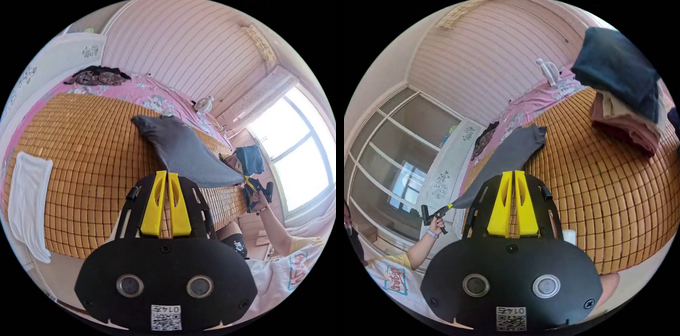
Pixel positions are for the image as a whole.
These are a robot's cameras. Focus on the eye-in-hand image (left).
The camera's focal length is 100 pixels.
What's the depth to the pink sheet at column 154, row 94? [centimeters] About 75.4 cm.
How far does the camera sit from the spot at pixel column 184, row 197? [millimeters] About 86 mm.
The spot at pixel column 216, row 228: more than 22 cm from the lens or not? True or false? True.
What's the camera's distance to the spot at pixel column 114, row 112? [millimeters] About 400 mm.
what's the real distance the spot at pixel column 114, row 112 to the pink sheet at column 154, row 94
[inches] About 22.3 in.
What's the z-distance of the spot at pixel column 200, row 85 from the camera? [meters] About 1.216 m.
